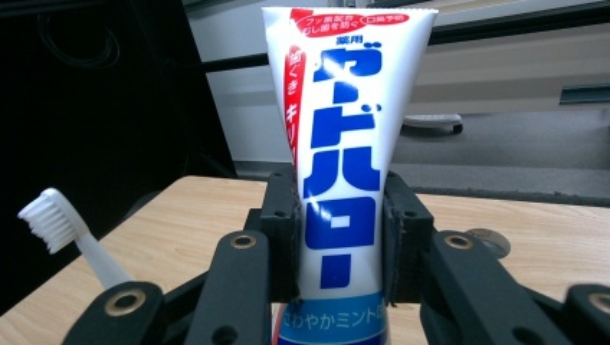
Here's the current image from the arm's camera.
How far off is pixel (233, 262) from whoever took this picture, in mm? -> ~63mm
Which of pixel (243, 82) or pixel (558, 178) is the shorter distance from the camera? -> pixel (558, 178)
Check whether the distance from the camera to pixel (563, 170) is below 2000mm. -> yes
Pixel (29, 260) is how far from the camera, in mm? -> ~1028mm
dist pixel (233, 262) to pixel (29, 260), in mm? -> ~1345mm
camera to pixel (479, 291) distance pls
(in mm) -> ~55mm
